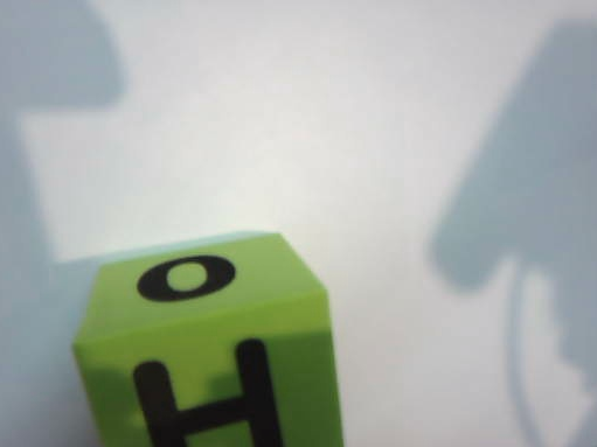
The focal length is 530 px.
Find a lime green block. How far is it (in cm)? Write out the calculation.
Location: (187, 335)
Edges: (93, 415), (332, 348)
Apparent size = sqrt((332 - 93)^2 + (415 - 348)^2) = 248 px
Actual size: about 5.0 cm
Distance = focal length * actual size / apparent size = 530 * 5.0 / 248 = 10.7 cm
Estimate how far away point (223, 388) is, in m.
0.111
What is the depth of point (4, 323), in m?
0.142
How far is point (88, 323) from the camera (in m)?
0.109
